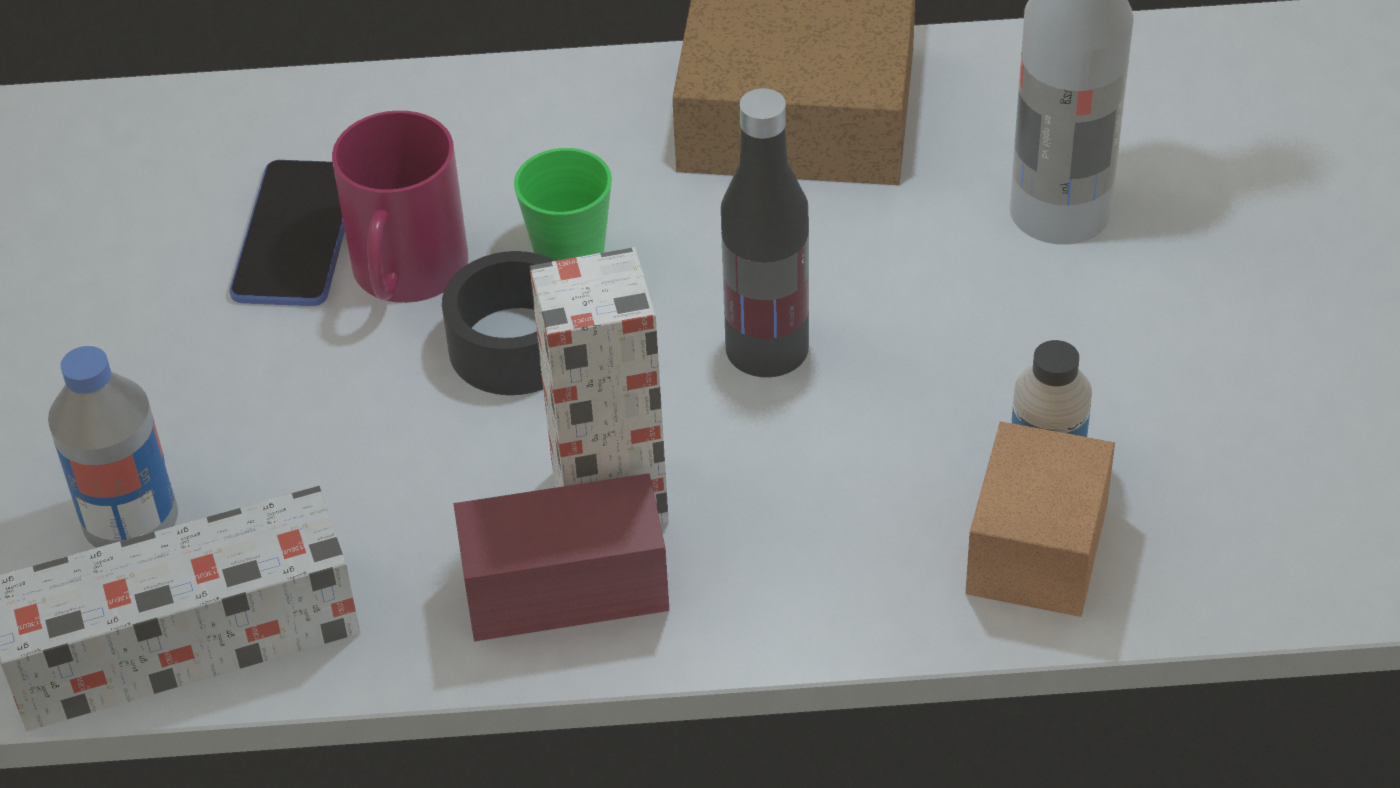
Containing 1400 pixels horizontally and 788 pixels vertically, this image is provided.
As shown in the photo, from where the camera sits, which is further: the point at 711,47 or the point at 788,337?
the point at 711,47

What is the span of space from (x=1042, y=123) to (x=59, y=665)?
77.4cm

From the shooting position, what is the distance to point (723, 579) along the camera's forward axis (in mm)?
1746

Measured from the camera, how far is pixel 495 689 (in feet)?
5.547

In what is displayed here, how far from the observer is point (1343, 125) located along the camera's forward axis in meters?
2.028

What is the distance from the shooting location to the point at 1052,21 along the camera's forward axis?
5.945 ft

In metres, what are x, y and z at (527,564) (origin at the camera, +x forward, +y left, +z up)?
(1.674, 0.110, -0.109)

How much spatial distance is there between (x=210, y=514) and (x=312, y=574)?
0.162m

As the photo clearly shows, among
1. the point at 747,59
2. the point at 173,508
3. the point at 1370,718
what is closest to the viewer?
the point at 173,508

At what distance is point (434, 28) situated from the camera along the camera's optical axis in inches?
132.33

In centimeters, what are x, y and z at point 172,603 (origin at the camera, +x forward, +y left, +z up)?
(165.3, 33.2, -13.2)

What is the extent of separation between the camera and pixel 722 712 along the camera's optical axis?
1700mm

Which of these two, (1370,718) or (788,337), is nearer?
(788,337)

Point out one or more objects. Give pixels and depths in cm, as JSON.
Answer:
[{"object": "box", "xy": [1039, 518], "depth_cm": 168.7}, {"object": "bottle", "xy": [110, 451], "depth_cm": 170.2}]

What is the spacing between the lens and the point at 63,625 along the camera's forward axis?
1.644m

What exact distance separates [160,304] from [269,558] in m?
0.336

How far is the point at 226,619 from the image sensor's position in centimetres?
166.9

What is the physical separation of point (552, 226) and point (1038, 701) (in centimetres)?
95.9
